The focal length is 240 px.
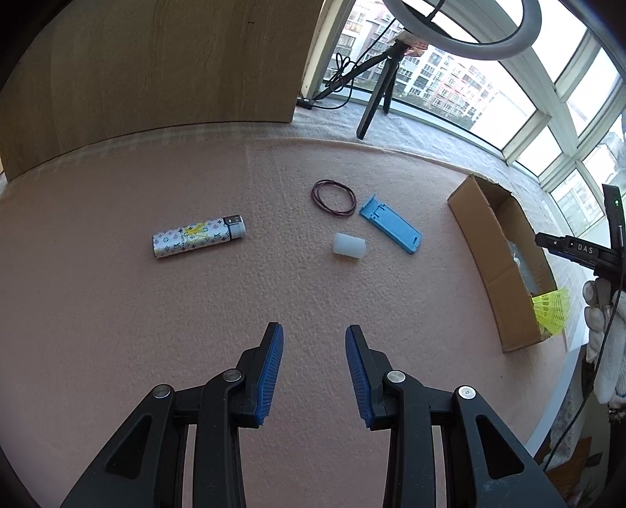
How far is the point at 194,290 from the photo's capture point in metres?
0.169

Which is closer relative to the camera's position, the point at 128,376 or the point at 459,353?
the point at 128,376

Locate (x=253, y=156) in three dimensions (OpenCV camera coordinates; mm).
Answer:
(-71, -127, 253)

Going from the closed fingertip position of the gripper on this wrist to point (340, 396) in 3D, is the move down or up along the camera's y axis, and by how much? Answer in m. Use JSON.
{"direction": "down", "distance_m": 0.064}

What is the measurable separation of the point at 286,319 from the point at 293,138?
0.233 metres

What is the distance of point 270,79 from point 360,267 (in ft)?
0.887

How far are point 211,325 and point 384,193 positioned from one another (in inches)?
9.79

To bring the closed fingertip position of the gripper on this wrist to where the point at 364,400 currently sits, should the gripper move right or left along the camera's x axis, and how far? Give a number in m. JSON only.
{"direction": "right", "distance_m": 0.017}

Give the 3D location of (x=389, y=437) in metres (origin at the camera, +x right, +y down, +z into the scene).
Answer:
(0.062, 0.140, 0.155)

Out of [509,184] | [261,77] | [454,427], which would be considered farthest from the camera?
[509,184]

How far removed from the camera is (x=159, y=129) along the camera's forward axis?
240 millimetres

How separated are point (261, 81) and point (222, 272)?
257 millimetres

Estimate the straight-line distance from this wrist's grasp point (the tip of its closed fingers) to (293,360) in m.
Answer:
0.053

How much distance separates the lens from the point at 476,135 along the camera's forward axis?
61.5cm

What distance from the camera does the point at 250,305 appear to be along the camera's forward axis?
17.8 centimetres

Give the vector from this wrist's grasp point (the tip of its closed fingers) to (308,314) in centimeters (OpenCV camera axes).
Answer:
(-0.5, 0.3, 5.7)

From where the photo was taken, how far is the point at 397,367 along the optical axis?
0.613 feet

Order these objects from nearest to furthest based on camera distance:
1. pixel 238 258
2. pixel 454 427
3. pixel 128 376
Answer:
1. pixel 454 427
2. pixel 128 376
3. pixel 238 258

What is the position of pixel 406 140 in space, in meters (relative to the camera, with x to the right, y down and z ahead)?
(0.180, -0.248, 0.403)

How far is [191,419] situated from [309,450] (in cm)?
11.9

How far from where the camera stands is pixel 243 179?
0.233 meters

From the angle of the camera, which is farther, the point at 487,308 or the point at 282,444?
the point at 487,308

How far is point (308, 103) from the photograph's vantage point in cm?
34.4

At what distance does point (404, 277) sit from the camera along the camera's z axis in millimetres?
234

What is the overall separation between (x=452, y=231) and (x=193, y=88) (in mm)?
404

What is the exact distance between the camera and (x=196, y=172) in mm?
221

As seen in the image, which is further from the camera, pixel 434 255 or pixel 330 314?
pixel 434 255
